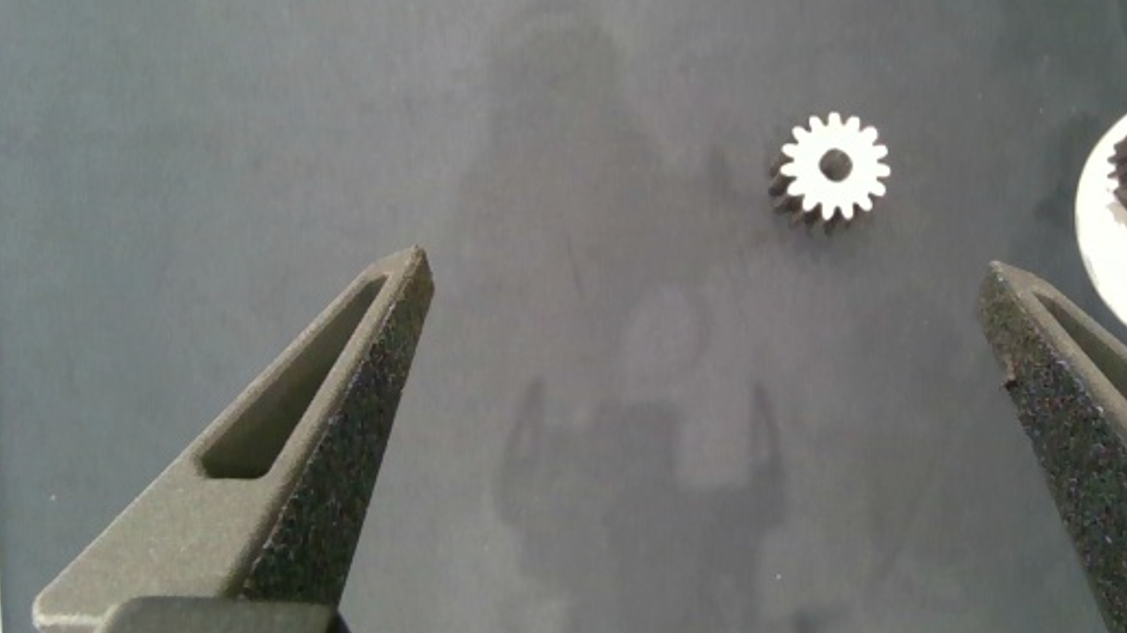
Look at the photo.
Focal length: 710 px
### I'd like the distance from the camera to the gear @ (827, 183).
31.9 cm.

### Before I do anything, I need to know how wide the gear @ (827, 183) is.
4.8 cm.

